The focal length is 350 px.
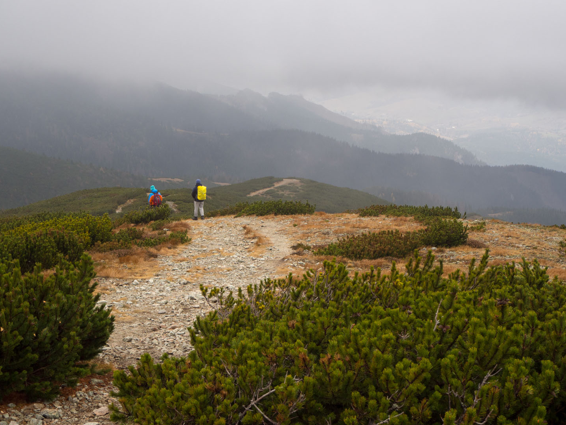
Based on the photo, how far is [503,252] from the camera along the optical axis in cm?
1216

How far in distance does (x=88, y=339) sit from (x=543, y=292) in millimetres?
5943

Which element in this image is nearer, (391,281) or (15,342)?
(15,342)

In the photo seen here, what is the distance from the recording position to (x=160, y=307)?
7965 mm

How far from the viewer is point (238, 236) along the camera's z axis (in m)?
17.6

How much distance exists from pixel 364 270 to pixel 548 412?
808 centimetres

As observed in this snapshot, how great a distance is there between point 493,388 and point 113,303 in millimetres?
7699

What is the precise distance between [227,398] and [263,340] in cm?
70

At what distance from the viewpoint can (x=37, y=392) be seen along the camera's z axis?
3.71m

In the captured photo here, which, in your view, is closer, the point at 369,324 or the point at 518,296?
the point at 369,324

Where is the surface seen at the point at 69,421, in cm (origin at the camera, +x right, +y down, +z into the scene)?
(-224, 219, 357)

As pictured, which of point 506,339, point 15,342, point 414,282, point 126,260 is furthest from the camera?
point 126,260

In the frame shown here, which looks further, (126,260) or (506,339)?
(126,260)

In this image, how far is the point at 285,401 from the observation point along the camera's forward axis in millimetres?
2597

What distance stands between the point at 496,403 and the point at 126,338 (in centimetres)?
569

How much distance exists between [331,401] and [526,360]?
1495 millimetres

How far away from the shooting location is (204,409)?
2692mm

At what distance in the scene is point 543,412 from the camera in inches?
87.3

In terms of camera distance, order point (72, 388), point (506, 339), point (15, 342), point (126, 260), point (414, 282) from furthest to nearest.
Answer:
point (126, 260) > point (414, 282) > point (72, 388) > point (15, 342) > point (506, 339)

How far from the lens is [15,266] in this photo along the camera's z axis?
176 inches

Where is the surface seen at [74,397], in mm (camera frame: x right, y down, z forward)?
(-2466, 2181, 4020)

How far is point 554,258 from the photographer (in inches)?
457

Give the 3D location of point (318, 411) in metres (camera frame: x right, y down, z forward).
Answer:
(0.29, 1.62, 2.82)
